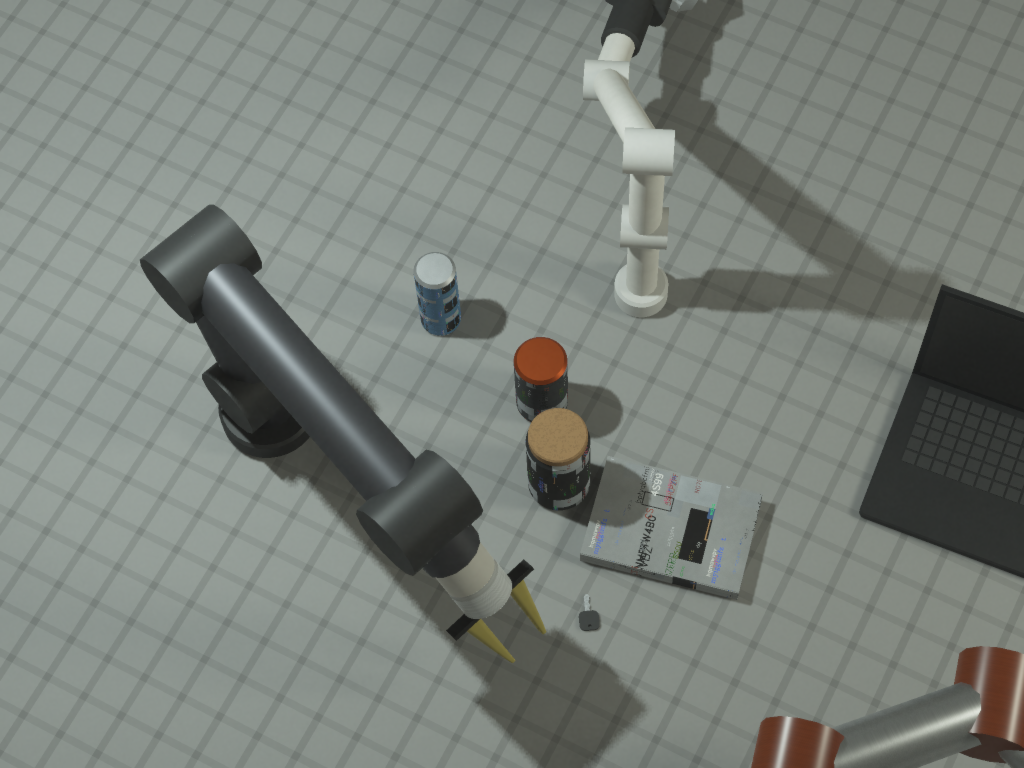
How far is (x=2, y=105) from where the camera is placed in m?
2.86

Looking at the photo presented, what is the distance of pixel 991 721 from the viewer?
2.13m

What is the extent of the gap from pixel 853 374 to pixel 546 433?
17.41 inches

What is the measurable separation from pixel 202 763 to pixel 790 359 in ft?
2.93

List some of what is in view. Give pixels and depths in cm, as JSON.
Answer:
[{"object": "key", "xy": [588, 617], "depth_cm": 249.9}, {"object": "book", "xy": [671, 527], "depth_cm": 252.6}]

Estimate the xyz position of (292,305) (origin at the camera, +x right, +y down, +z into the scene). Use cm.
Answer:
(-28.8, -10.3, 270.4)

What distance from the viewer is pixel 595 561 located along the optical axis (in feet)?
8.28

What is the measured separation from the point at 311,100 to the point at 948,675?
45.36 inches

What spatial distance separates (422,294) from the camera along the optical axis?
2.58m

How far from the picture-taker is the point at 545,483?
249.2 cm

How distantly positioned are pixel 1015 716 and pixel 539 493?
2.177 feet

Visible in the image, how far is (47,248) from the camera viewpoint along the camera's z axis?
275.3 centimetres

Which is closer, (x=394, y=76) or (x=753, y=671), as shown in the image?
(x=753, y=671)

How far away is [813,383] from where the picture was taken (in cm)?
263.2

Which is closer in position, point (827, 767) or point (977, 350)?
point (827, 767)

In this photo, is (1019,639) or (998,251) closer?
(1019,639)

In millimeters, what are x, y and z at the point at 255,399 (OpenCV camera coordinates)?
(-310, 19, 2491)

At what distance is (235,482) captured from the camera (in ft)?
8.52
